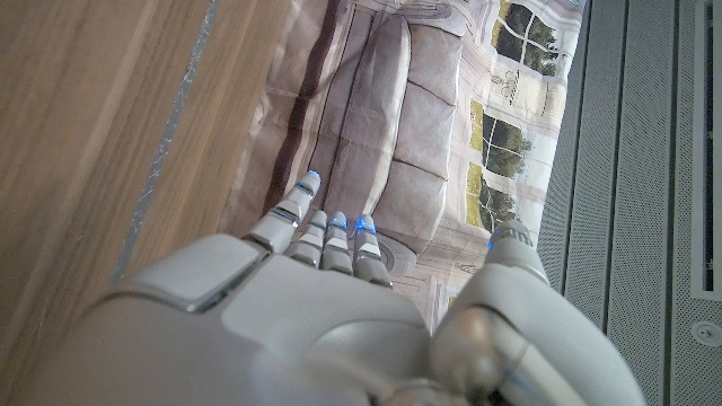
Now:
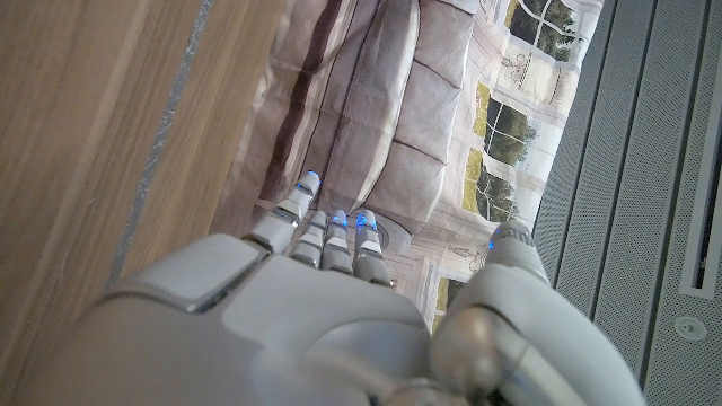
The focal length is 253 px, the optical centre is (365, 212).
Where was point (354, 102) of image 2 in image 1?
[352, 123]
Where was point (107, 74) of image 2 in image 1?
[100, 102]
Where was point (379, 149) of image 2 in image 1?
[379, 168]
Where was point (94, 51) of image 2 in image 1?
[86, 77]
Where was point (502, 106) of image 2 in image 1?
[496, 121]
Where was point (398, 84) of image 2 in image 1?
[394, 104]
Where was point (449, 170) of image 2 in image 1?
[451, 186]
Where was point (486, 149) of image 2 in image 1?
[484, 163]
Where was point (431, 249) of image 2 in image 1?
[437, 268]
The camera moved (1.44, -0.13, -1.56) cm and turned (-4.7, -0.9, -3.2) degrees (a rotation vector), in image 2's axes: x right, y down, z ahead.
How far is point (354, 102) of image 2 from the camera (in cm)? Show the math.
Same point in image 1: (352, 123)
Lens distortion: small, but non-square pixels can throw off triangulation
Depth by eye ~ 54.4 cm
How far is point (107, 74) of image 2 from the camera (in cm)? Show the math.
Same point in image 1: (100, 102)
Lens distortion: small, but non-square pixels can throw off triangulation
Depth by eye ~ 19.4 cm
